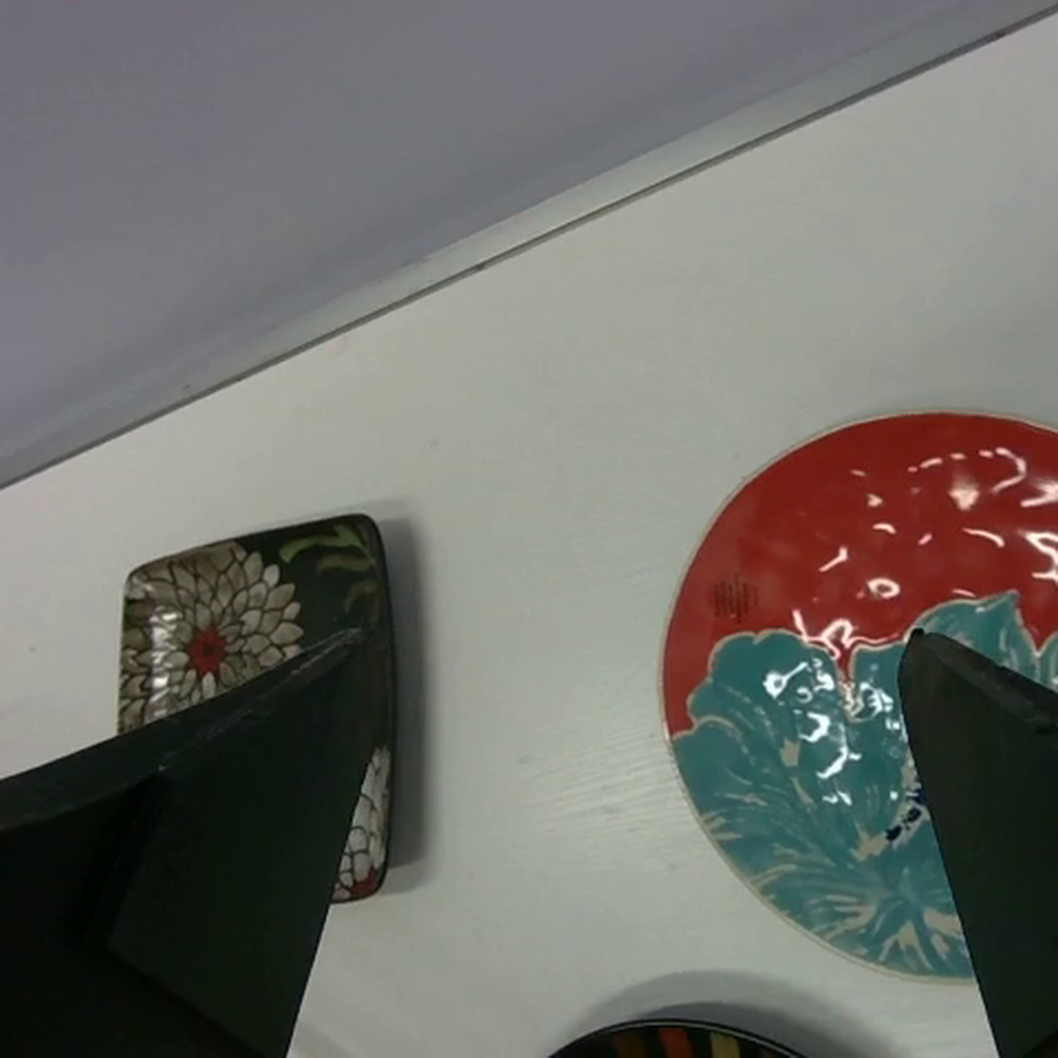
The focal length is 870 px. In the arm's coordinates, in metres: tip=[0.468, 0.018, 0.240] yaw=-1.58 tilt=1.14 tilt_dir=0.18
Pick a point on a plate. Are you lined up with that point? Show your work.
Plate: pixel (988, 530)
Going straight down, the gripper lands at: (857, 704)
Offset right in the image ≈ 0.055 m
Offset up in the image ≈ 0.067 m
Image right, in the arm's axes = (cos(yaw), sin(yaw)) = (cos(-1.58), sin(-1.58)) = (-0.009, -1.000)
Image up, in the arm's axes = (-sin(yaw), cos(yaw)) = (1.000, -0.009)
Move = offset right * image right + offset up * image up = 0.055 * (-0.009, -1.000) + 0.067 * (1.000, -0.009) = (0.067, -0.056) m
Goal = tip + move = (0.468, 0.018) + (0.067, -0.056) = (0.535, -0.038) m
Distance to move = sqrt(0.067^2 + (-0.056)^2) = 0.087 m
Lined up (within 0.02 m)? 0.087 >= 0.02, so no
